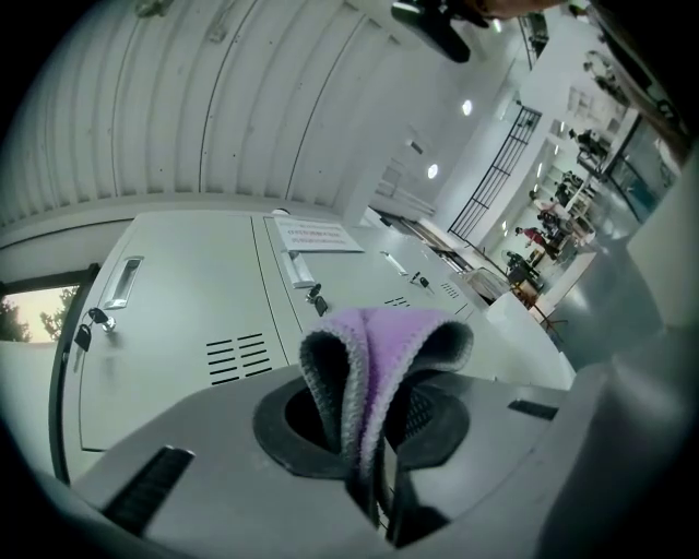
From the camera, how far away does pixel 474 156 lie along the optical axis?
4.273m

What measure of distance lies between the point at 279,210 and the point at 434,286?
1.815 ft

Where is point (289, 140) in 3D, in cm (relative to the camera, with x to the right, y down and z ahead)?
(-50.4, -109.5, 103.8)

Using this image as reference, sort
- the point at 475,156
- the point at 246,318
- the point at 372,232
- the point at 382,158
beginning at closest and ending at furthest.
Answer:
the point at 246,318
the point at 372,232
the point at 382,158
the point at 475,156

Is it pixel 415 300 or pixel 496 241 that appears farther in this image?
pixel 496 241

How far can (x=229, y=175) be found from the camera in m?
0.978

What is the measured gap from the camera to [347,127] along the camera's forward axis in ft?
3.752

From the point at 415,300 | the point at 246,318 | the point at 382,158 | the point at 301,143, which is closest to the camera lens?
the point at 246,318

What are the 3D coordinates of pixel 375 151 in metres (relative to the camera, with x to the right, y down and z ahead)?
(0.186, -1.079, 1.195)

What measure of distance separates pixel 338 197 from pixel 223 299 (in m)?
1.653

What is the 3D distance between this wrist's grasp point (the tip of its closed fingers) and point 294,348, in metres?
0.113

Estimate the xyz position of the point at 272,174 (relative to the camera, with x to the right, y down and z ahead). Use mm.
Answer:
(-676, -868, 1165)

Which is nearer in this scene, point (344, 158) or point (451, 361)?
point (451, 361)

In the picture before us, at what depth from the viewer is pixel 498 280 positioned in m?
2.027

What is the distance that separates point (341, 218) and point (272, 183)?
0.718m

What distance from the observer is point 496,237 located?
478.4 centimetres

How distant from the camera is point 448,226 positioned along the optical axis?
5587 millimetres

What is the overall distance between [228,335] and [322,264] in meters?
0.214

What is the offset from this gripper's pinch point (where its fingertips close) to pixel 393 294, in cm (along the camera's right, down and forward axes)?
(8.2, -1.6, 24.8)

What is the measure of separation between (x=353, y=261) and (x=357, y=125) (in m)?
1.525

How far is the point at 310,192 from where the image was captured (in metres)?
1.467

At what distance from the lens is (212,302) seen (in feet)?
0.572

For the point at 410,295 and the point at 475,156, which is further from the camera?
the point at 475,156

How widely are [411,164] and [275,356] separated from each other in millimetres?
5536

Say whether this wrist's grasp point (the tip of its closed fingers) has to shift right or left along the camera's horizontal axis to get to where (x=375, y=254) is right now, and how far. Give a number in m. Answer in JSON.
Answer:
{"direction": "right", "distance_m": 0.055}

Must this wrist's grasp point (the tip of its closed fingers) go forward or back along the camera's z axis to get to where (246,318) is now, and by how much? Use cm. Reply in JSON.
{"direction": "forward", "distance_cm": 7.4}

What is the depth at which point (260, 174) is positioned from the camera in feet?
3.641
